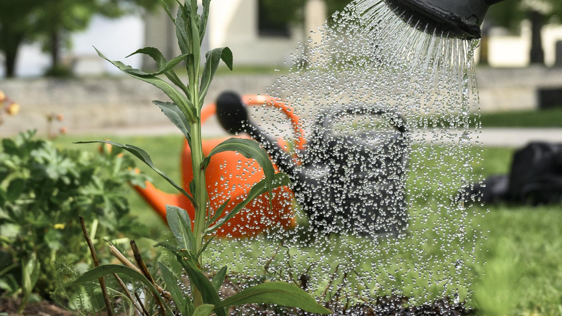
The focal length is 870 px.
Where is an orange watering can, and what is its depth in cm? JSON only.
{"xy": [234, 181], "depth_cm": 203.0}
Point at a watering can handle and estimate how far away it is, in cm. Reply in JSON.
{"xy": [265, 102], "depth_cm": 200.7}
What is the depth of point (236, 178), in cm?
204.6
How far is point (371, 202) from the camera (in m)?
2.053
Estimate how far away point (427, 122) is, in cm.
204.5
